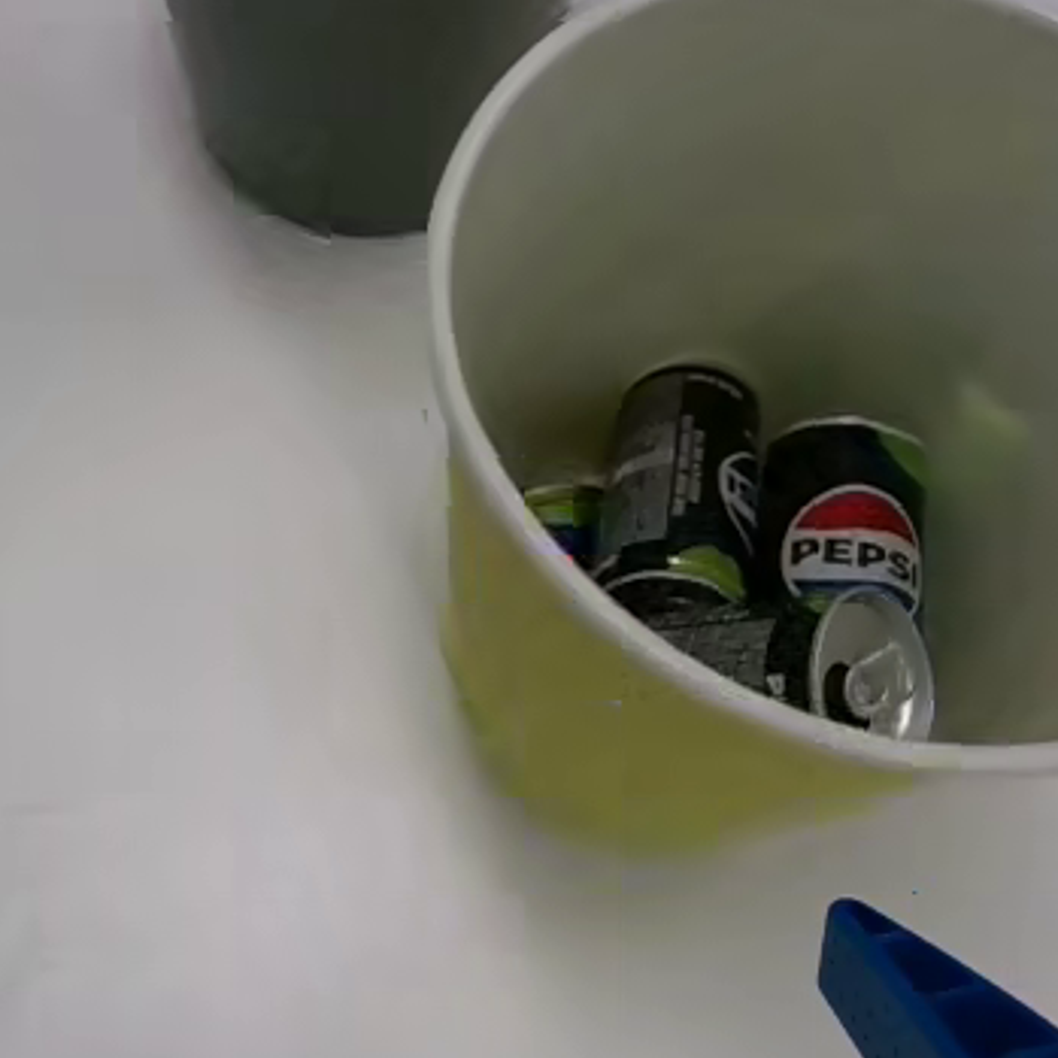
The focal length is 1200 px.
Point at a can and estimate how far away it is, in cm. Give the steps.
Pixel: (835, 504)
Endpoints: (763, 507), (923, 517)
Size in pixels = √((923 - 763)² + (517 - 507)²) = 160 px
Real size ≈ 4.9 cm
Depth = focal length × real size / size in pixels = 1200 × 4.9 / 160 = 36.8 cm
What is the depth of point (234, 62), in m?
0.459
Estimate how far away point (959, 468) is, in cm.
38.6
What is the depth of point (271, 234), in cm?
53.4
